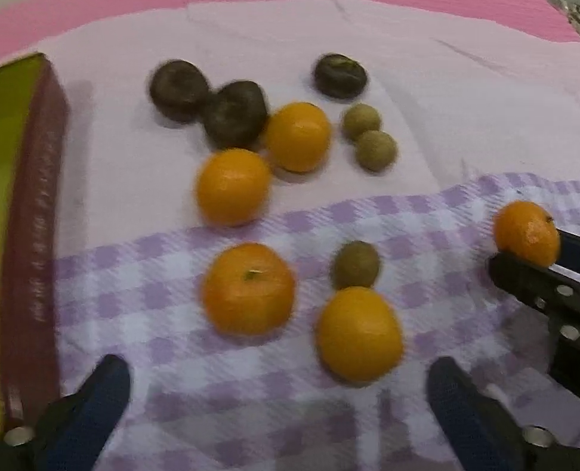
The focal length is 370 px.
Would you say point (278, 361) or point (475, 43) is farther from the camera? Return JSON.
Answer: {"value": "point (475, 43)"}
Point (518, 16) and point (518, 206): which one is nearer to the camera? Return JSON.
Answer: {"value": "point (518, 206)"}
I want to know how far point (441, 237) is from the camera. Give it in centimeters. Return JSON.
Answer: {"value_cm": 19.8}
Is point (74, 152) further back in the scene than point (403, 30)? Return JSON.
Answer: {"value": false}
